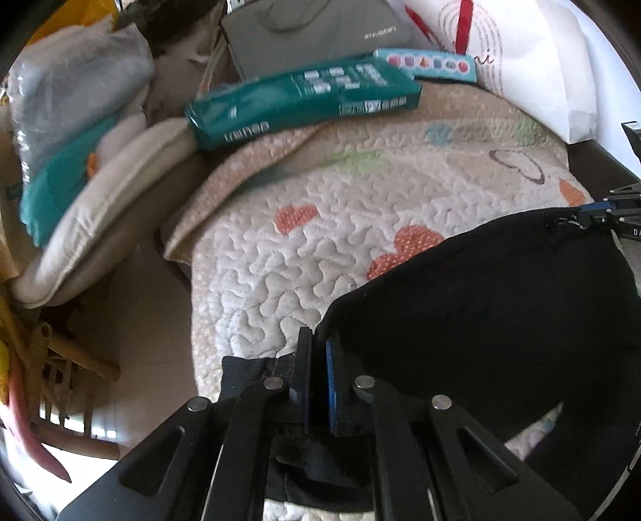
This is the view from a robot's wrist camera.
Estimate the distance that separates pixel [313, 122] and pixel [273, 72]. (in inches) 10.1 in
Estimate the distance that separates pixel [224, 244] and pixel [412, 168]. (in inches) 9.5 in
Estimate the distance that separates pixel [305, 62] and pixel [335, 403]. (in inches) 21.8 in
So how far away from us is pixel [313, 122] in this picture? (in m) 0.286 m
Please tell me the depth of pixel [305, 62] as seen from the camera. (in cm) 37.0 cm
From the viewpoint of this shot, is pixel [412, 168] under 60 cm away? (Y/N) Y
